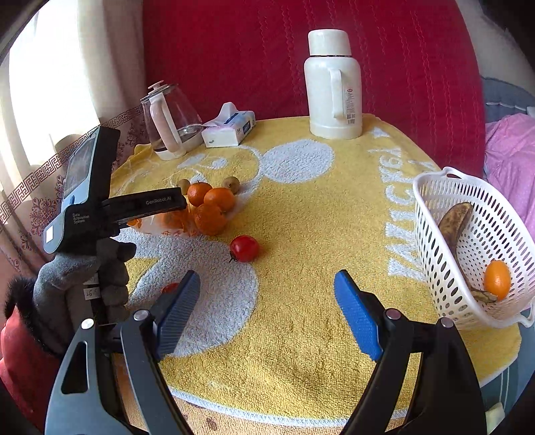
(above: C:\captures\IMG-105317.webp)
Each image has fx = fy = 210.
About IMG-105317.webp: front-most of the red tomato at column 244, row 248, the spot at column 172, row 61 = red tomato at column 244, row 248
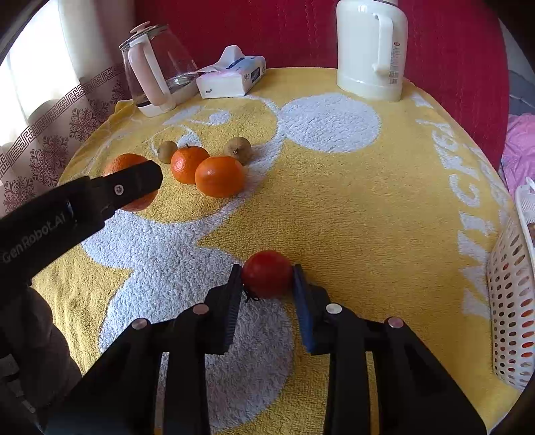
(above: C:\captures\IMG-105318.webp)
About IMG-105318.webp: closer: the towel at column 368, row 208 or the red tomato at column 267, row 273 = red tomato
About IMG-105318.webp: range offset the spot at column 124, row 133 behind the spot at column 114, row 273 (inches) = 6.1
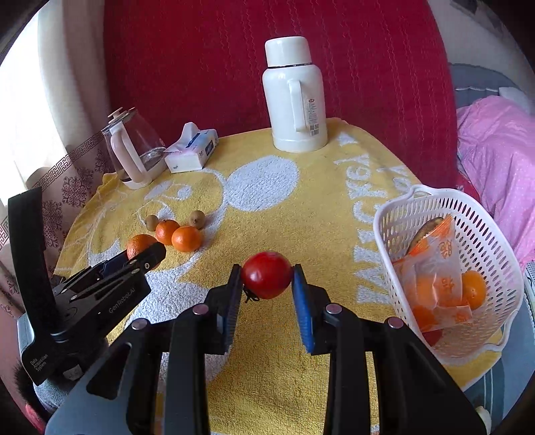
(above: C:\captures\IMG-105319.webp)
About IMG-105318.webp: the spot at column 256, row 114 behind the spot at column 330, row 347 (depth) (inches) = 7.0
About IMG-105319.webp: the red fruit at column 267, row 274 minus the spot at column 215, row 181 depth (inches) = -10.7
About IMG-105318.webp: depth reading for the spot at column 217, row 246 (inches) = 5.8
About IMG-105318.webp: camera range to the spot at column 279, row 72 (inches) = 13.6
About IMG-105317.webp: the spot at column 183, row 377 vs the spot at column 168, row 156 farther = spot at column 168, row 156
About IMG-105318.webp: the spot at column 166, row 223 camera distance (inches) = 6.6
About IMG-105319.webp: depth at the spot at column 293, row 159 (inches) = 15.0
